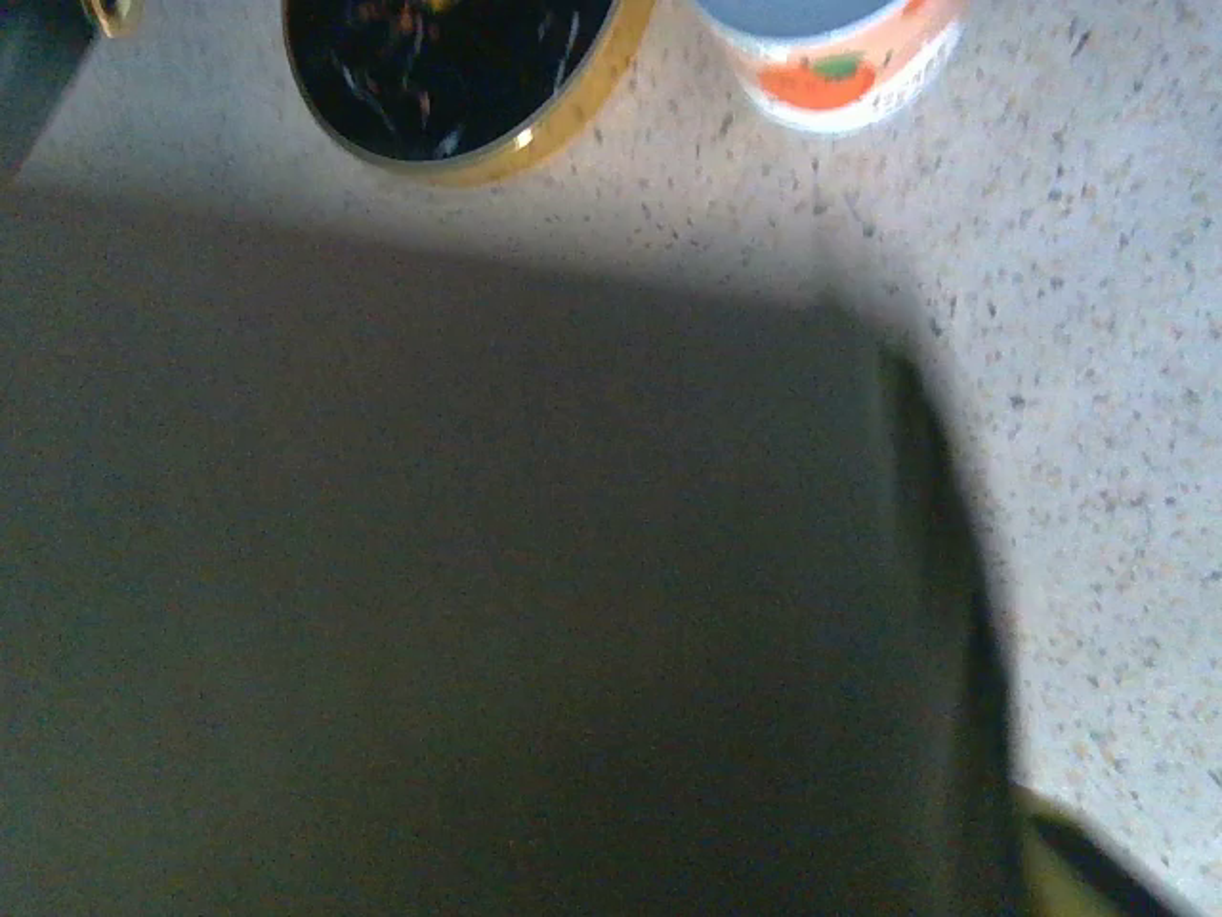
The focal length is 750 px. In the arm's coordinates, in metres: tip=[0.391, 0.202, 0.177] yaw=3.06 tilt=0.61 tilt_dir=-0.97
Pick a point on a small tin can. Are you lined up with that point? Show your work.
Small tin can: pixel (833, 65)
Where the gripper would land if it went straight down: (828, 573)
Gap right in the image ≈ 0.012 m
Gap up in the image ≈ 0.138 m
Image right, in the arm's axes = (cos(yaw), sin(yaw)) = (cos(3.06), sin(3.06)) = (-0.997, 0.082)
Image up, in the arm's axes = (-sin(yaw), cos(yaw)) = (-0.082, -0.997)
Move = gap right · image right + gap up · image up = 0.012 · (-0.997, 0.082) + 0.138 · (-0.082, -0.997) = (-0.023, -0.137) m
Target = tip + move = (0.391, 0.202) + (-0.023, -0.137) = (0.368, 0.065) m
Length of the move = √((-0.023)² + (-0.137)²) = 0.139 m
Lined up (within 0.02 m)? 0.139 ≥ 0.02, so no
